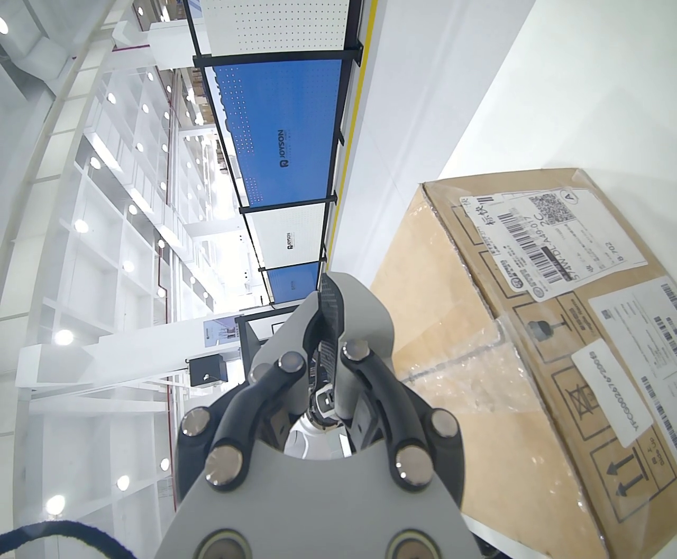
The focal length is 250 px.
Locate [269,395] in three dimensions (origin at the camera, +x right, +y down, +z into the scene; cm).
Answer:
(-1.7, 3.3, 7.4)

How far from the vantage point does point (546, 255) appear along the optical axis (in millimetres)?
156

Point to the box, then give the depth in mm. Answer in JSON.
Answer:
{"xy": [450, 327], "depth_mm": 176}

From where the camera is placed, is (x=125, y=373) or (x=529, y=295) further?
(x=125, y=373)

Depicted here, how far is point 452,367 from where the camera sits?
18.1cm

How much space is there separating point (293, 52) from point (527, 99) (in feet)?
6.621

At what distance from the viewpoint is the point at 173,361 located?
345.1 centimetres

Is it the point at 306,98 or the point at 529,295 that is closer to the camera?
the point at 529,295

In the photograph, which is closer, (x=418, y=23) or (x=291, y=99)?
(x=418, y=23)

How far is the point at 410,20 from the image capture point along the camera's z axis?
4.007 feet

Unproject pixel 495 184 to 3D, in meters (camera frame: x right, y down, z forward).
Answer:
(0.124, -0.073, 0.184)

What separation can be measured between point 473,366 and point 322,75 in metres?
2.253

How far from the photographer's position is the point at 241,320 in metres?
0.929

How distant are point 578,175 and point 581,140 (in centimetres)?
3.2

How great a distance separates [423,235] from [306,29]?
216.4 cm

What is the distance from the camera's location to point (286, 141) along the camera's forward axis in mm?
2179

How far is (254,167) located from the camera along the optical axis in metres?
2.348

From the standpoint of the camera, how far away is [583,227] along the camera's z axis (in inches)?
6.72
